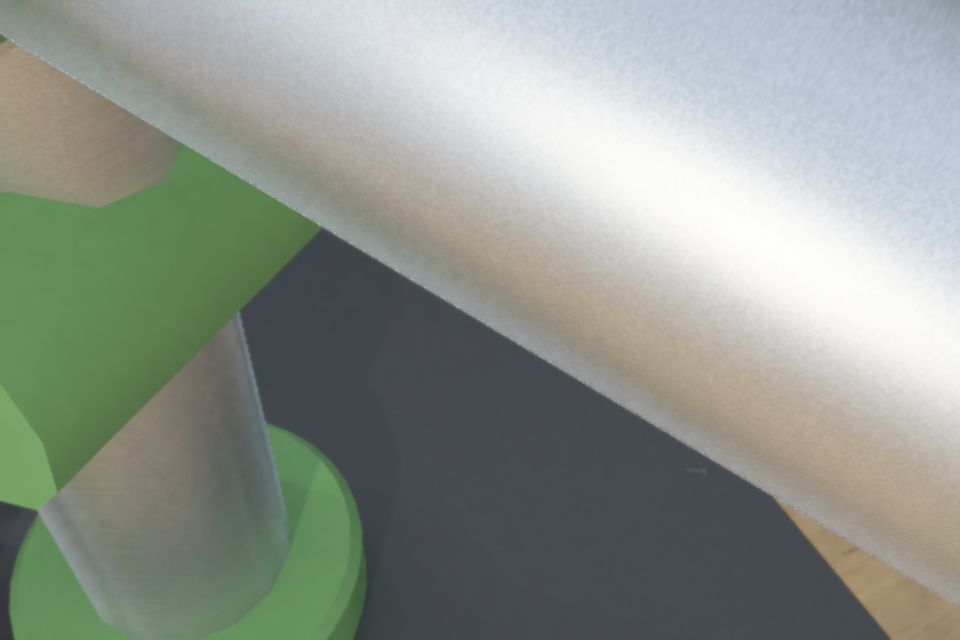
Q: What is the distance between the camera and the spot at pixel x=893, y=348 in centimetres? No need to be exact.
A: 10
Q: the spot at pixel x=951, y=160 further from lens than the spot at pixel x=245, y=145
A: Nope.
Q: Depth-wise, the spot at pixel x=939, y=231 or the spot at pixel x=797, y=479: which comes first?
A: spot at pixel x=939, y=231
